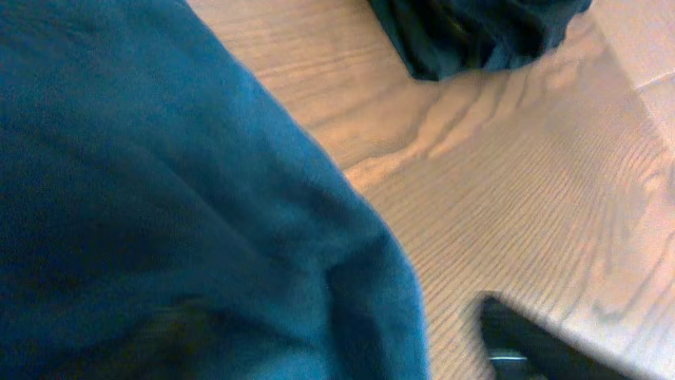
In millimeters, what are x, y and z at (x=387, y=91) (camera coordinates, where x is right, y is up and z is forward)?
(34, 71, 244)

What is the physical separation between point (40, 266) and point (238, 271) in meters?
0.070

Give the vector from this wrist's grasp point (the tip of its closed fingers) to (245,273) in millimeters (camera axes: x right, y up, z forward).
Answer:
(-42, -4, 59)

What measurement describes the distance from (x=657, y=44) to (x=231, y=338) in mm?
724

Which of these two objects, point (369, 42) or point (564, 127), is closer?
point (369, 42)

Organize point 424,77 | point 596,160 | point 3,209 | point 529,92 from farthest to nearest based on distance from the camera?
point 596,160 → point 529,92 → point 424,77 → point 3,209

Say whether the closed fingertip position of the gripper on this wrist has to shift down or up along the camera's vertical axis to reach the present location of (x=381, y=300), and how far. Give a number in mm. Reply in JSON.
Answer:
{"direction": "down", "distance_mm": 26}

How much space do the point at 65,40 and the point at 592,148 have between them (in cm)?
47.9

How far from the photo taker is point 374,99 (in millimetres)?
236

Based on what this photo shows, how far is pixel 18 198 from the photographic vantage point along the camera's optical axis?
0.121 meters

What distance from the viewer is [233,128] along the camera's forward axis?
17.0 cm

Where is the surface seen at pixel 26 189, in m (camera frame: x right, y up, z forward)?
(-0.114, 0.000, 0.123)

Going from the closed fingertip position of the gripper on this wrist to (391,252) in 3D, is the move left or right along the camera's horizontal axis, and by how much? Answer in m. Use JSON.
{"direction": "right", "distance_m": 0.030}

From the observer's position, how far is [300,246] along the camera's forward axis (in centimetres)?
17.7

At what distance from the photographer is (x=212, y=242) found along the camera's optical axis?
150mm

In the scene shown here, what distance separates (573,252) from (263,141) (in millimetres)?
292

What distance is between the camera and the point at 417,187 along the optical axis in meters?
0.231

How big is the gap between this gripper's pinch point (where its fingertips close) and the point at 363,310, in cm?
9.3

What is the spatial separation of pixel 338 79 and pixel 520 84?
0.753 feet

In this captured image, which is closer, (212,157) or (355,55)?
(212,157)

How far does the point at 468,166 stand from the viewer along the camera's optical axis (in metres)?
0.265

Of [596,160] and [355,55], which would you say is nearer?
[355,55]

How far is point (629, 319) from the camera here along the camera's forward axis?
0.320 metres

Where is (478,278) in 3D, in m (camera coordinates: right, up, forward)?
(0.095, -0.060, 0.235)

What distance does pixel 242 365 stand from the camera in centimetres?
14.0

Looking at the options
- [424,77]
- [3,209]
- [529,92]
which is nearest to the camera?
[3,209]

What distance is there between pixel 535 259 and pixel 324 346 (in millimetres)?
198
